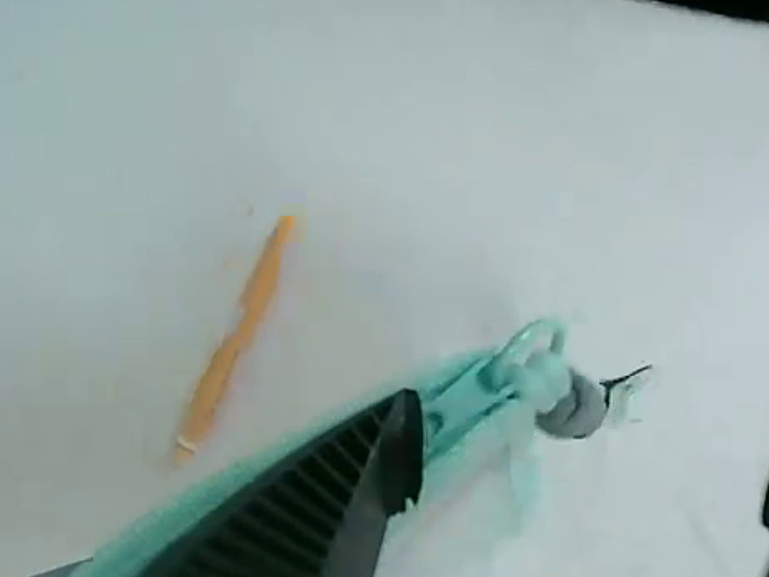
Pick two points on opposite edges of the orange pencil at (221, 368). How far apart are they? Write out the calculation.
Actual size ≈ 12.7 cm
Edge pixels: (177, 465), (290, 218)
Apparent size = √((290 − 177)² + (465 − 218)²) = 272 px
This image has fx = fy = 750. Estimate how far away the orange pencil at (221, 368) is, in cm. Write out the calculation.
Distance from the camera = focal length × actual size / apparent size = 750 × 12.7 / 272 = 35.0 cm
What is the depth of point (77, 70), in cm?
40.4
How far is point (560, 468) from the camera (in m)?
0.33
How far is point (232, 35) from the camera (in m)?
0.40
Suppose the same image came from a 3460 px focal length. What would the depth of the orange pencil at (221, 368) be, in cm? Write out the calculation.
Distance from the camera = focal length × actual size / apparent size = 3460 × 12.7 / 272 = 161.6 cm
